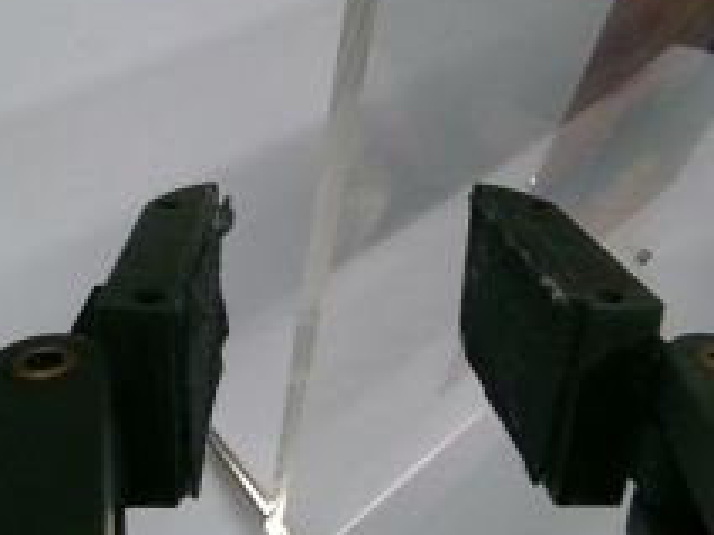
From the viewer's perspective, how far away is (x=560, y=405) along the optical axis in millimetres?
85

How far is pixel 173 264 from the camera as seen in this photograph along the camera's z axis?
0.284ft

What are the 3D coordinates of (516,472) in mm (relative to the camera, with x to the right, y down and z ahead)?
(62, 81, 296)

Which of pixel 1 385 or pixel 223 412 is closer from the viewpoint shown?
pixel 1 385

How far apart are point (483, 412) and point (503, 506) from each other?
1.47 inches

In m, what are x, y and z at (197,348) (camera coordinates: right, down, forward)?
(-0.019, 0.010, 0.087)

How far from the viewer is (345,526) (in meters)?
0.263

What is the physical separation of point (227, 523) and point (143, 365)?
0.189 m

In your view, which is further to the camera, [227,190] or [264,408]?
[227,190]

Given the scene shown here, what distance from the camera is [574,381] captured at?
0.274 feet

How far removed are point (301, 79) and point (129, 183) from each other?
114 mm

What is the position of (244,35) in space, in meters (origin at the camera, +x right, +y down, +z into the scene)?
(-0.060, -0.123, 0.379)

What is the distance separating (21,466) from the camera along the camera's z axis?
5.9cm

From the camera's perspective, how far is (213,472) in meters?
0.257

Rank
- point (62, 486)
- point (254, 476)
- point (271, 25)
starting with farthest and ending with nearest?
1. point (271, 25)
2. point (254, 476)
3. point (62, 486)

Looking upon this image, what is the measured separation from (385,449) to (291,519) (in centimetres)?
4.6

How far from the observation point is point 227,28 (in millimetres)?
377

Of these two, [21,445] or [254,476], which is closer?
[21,445]

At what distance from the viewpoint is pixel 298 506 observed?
26.1 centimetres

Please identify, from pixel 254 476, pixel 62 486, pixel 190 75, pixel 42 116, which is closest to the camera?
pixel 62 486

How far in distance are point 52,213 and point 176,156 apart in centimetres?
6.2

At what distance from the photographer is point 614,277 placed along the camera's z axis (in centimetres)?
8.6

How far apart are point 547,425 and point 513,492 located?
0.716 feet
